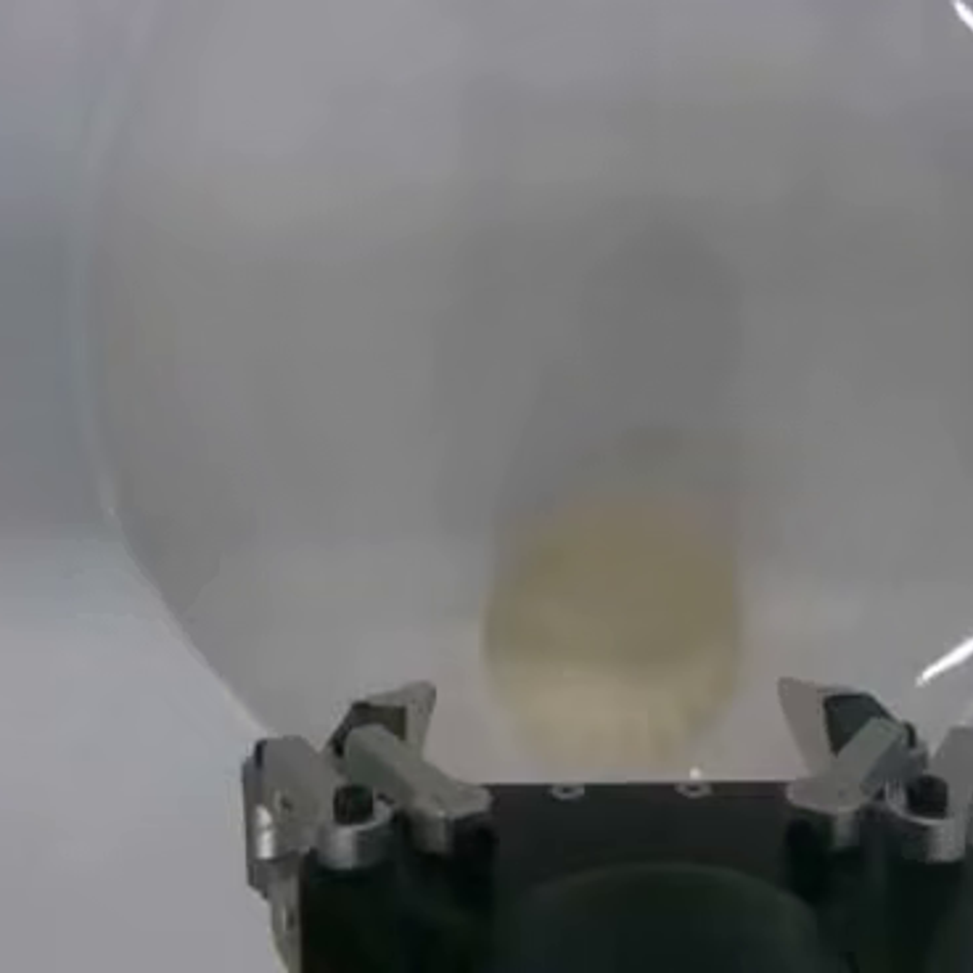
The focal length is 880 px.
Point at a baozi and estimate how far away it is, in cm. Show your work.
Pixel: (614, 606)
Edge pixels: (613, 493), (613, 762)
Size in the image = 762 - 493 = 269 px
Physical size ~ 8.9 cm
Distance from the camera = focal length * physical size / size in the image = 880 * 8.9 / 269 = 29.1 cm
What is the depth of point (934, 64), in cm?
26.5
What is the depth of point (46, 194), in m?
0.245
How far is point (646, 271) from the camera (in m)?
0.266
